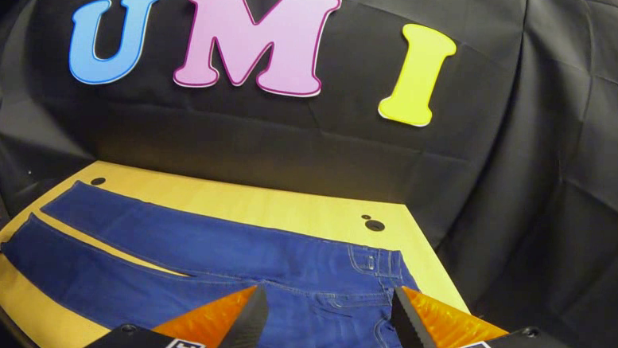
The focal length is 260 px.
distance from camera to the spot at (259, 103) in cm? 54.5 cm.
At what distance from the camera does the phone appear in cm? I can't answer that: there isn't a phone in the photo.
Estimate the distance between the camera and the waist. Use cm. 45.8 cm.
